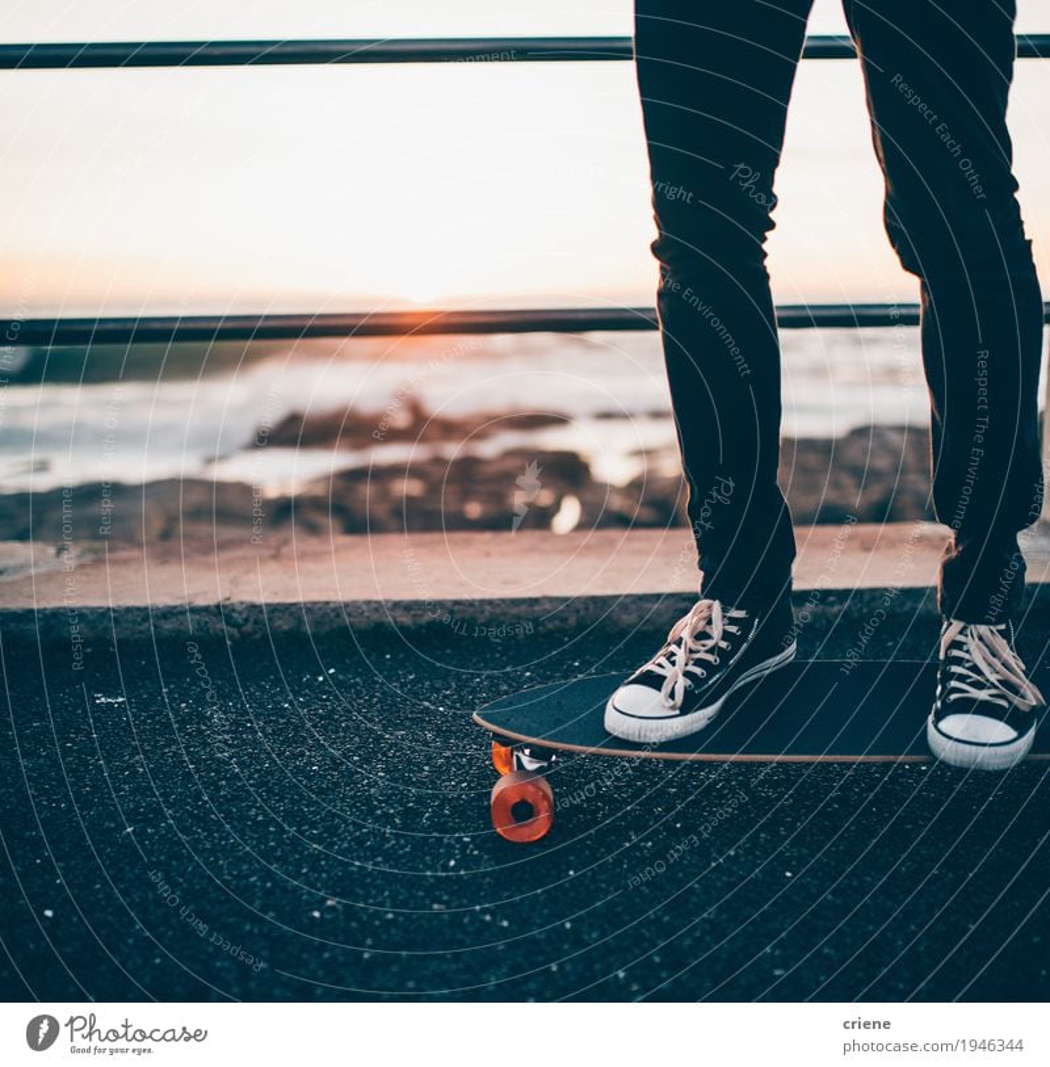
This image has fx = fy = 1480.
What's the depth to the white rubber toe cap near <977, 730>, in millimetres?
1415

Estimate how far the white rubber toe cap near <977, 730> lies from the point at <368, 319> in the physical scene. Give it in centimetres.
93.1

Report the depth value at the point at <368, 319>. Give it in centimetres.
191.3

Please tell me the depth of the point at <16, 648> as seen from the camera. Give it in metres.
1.889

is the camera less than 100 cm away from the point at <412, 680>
No

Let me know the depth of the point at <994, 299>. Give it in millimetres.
1437

